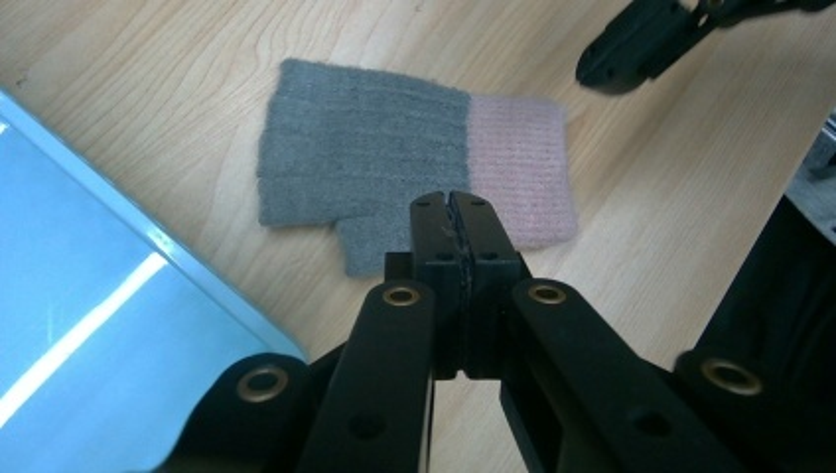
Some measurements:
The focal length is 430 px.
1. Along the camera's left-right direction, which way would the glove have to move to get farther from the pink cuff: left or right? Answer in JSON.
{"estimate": "left"}
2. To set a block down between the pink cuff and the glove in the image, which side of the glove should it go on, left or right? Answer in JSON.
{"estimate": "right"}
